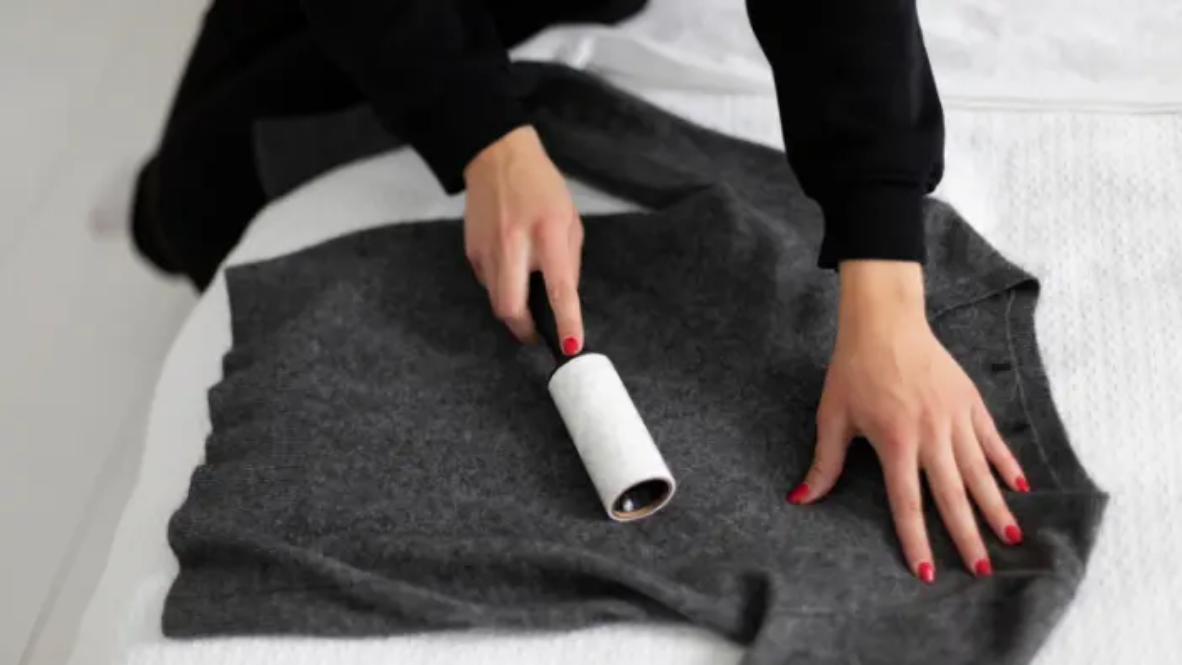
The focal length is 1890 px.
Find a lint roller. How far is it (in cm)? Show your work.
Position in the image: (603, 425)
Endpoints: (531, 276), (650, 514)
Span in pixels = √((650 − 531)² + (514 − 276)²) = 266 px
Actual span ≈ 15.5 cm
Depth = focal length × actual span ÷ span in pixels = 1890 × 15.5 ÷ 266 = 110.1 cm
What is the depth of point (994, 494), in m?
1.08
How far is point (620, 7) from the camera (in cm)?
144.5
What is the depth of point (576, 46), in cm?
143.1
